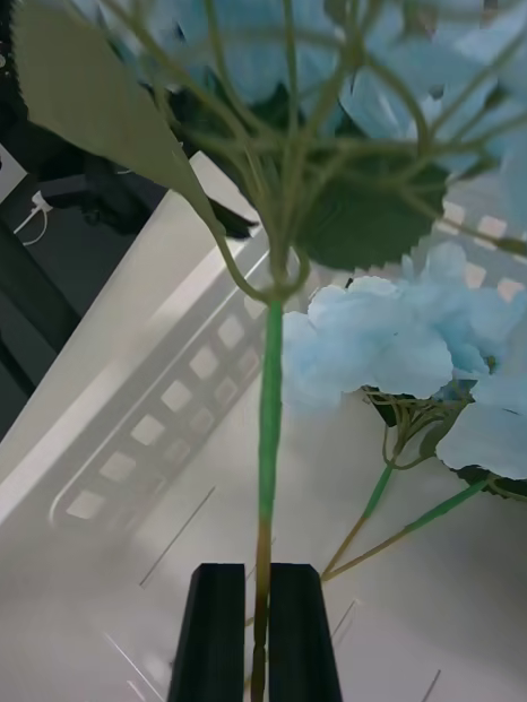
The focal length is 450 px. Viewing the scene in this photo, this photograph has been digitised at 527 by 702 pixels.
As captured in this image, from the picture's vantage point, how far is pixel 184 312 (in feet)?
0.778

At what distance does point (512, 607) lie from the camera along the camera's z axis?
23.4 cm

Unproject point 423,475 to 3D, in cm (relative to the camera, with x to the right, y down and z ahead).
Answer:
(9.8, 7.7, 27.2)

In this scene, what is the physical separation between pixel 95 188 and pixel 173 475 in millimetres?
270

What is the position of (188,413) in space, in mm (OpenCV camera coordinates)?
(-47, 39, 278)

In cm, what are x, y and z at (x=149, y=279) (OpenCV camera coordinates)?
(-10.2, -6.4, 39.6)

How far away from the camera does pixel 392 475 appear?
275 mm

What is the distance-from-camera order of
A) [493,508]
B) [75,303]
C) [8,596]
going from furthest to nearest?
[75,303] → [493,508] → [8,596]

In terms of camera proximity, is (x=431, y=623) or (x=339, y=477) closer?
(x=431, y=623)

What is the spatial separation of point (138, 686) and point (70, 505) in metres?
0.111

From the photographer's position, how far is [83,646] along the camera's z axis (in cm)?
25.0

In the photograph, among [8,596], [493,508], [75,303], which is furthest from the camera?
[75,303]

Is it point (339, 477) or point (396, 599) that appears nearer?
point (396, 599)

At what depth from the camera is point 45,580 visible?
24.3 cm

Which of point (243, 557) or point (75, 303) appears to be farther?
point (75, 303)

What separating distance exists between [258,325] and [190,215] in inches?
7.24

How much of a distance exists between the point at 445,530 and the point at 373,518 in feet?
0.133

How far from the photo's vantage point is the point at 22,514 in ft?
0.685

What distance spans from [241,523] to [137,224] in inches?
11.98

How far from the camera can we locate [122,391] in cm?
22.6

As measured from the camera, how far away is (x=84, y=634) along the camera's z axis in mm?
258

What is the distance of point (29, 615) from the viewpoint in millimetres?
238

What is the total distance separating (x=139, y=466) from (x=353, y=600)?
145 millimetres
